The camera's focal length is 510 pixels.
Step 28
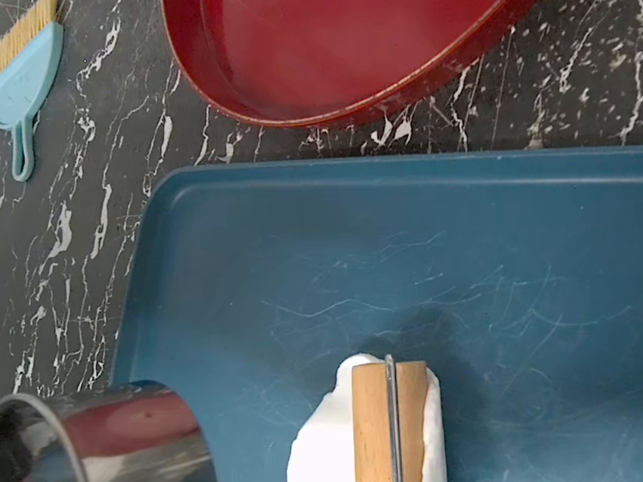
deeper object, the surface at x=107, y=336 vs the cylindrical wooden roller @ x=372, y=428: the surface at x=107, y=336
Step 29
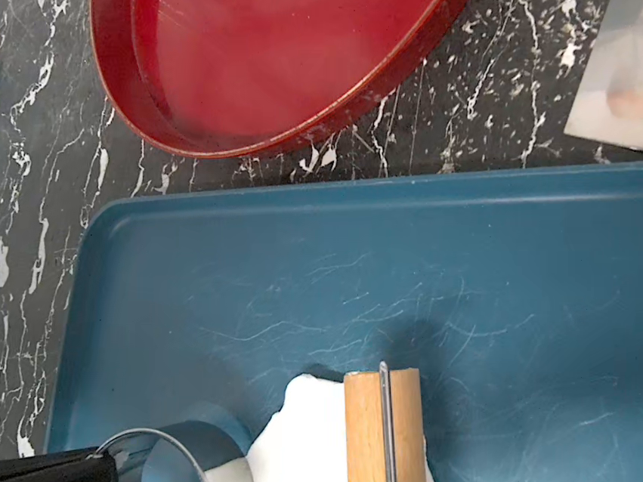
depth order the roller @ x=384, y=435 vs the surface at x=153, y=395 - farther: the surface at x=153, y=395
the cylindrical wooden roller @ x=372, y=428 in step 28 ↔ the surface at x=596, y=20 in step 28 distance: 184 mm
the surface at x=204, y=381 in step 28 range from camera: 304 mm
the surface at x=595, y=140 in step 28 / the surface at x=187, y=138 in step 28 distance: 268 mm
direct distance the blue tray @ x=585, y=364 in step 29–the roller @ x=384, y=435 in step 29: 79 mm
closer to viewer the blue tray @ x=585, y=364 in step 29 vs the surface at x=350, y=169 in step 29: the blue tray @ x=585, y=364 in step 29
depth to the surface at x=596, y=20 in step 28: 202 mm
